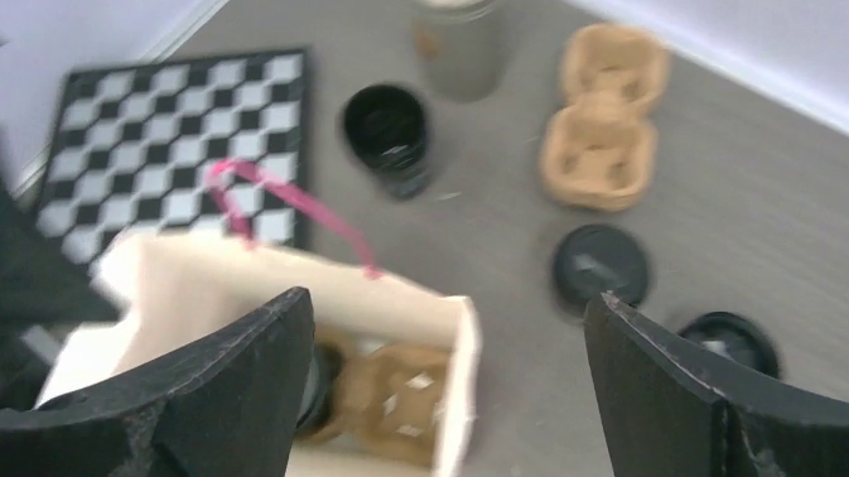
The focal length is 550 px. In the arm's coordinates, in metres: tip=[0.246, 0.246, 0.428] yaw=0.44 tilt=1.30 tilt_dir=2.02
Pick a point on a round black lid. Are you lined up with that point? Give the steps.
Round black lid: at (601, 259)
Where the gripper would land if lowered vertically: (467, 399)
Error right in the picture ≈ 0.118 m
Error up in the picture ≈ 0.137 m
Picture right, in the arm's axes = (cos(yaw), sin(yaw)) = (cos(0.44), sin(0.44)) = (0.905, 0.426)
Picture up, in the arm's axes = (-sin(yaw), cos(yaw)) = (-0.426, 0.905)
Move = error right × picture right + error up × picture up = 0.118 × (0.905, 0.426) + 0.137 × (-0.426, 0.905) = (0.048, 0.174) m
New position = tip + move = (0.246, 0.246) + (0.048, 0.174) = (0.294, 0.420) m
Distance to move = √(0.048² + 0.174²) = 0.180 m
Lined up (within 0.02 m)? 0.180 ≥ 0.02, so no
